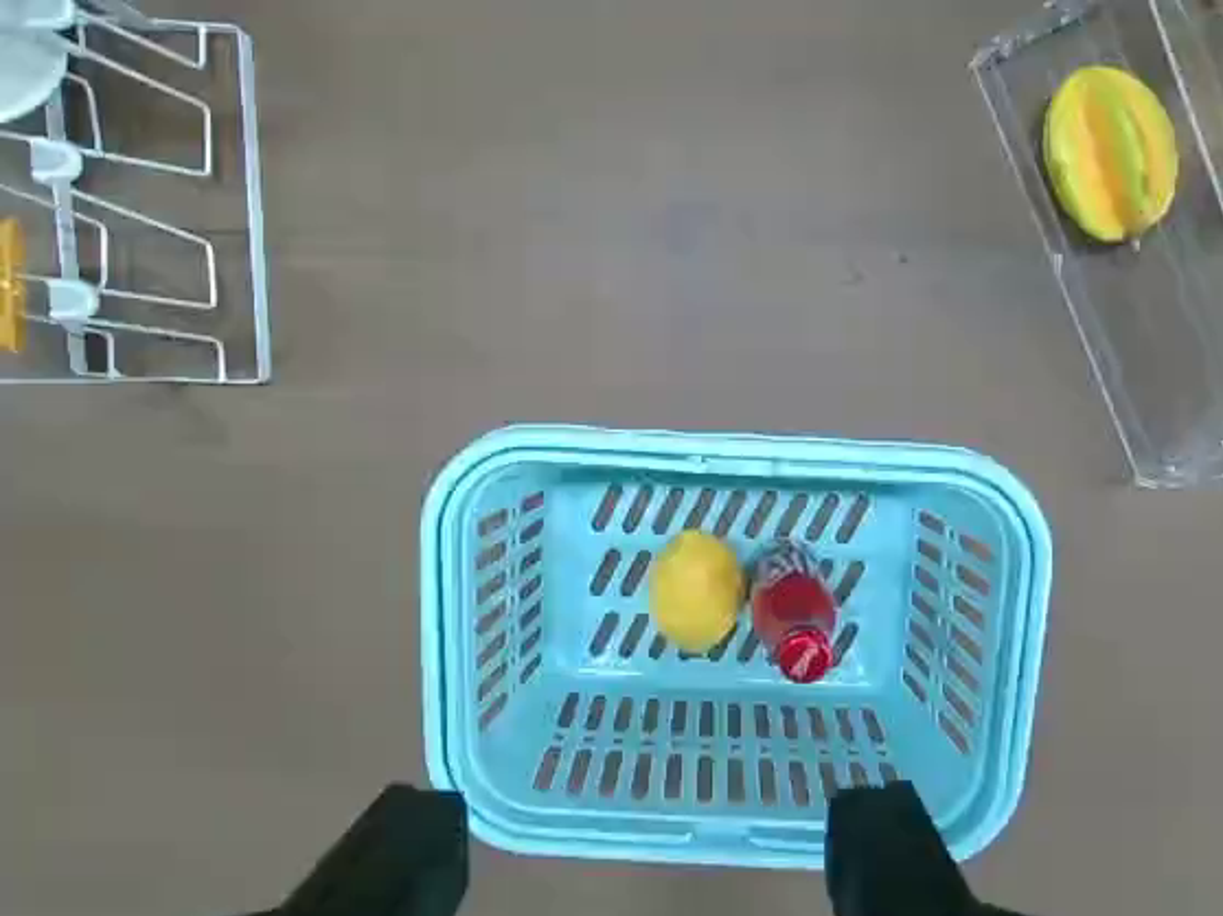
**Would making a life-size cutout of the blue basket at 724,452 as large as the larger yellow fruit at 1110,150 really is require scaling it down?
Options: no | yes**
yes

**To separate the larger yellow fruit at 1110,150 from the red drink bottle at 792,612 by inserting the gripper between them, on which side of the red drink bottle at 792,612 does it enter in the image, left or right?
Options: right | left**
right

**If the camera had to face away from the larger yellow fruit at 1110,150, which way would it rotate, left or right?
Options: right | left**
left

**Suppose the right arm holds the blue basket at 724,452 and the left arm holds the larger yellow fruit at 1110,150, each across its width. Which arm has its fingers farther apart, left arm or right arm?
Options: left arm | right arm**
right arm

